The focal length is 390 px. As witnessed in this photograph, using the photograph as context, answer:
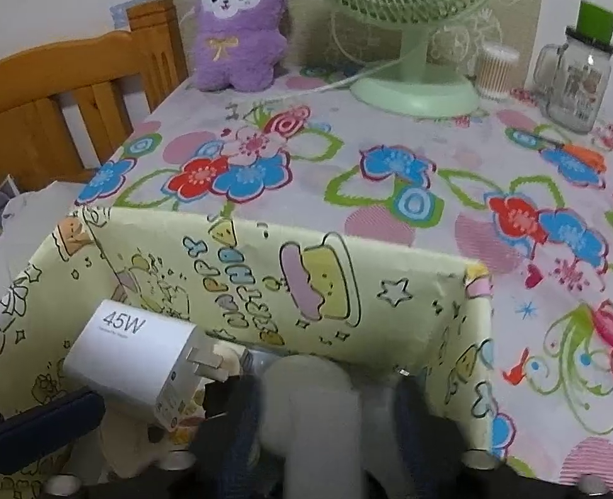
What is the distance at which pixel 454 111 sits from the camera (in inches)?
16.76

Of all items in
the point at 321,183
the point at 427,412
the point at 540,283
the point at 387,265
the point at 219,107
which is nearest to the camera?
the point at 427,412

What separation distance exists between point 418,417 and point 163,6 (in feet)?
2.01

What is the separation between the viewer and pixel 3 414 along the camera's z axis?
0.395 feet

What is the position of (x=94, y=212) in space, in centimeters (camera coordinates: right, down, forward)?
(-10.2, -2.0, 16.7)

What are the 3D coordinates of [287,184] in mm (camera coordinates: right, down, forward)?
(-16, -57, 334)

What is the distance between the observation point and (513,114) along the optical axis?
443mm

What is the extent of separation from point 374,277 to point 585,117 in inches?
18.27

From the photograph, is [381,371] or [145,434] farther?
[381,371]

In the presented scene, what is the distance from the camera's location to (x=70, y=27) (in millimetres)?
525

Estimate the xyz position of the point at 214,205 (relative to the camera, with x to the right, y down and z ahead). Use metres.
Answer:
(-0.078, -0.038, 0.321)

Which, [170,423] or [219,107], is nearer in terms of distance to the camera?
[170,423]

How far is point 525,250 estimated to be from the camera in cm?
26.5

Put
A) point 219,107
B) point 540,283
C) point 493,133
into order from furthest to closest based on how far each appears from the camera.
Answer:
point 219,107
point 493,133
point 540,283

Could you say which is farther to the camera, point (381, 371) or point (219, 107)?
point (219, 107)

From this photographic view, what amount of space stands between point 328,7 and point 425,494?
596 millimetres

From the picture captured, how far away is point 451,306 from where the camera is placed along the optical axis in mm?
143

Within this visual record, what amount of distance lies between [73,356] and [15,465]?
0.06 metres

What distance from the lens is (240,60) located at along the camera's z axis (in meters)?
0.46

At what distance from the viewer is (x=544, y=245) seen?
0.884 ft

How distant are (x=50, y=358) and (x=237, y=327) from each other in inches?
3.87

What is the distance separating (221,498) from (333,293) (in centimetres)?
10.1

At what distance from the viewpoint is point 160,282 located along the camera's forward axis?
0.599ft
